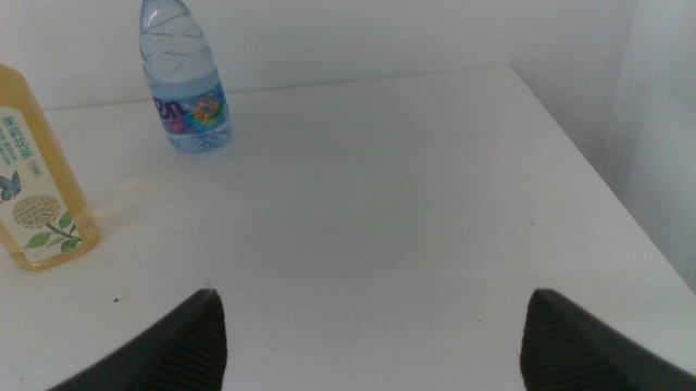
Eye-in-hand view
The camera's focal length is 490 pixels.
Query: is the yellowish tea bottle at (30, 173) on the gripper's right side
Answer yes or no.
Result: No
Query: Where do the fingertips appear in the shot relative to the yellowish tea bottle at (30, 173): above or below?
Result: Below
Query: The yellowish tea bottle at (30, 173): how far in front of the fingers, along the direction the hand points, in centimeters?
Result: 21.6 cm
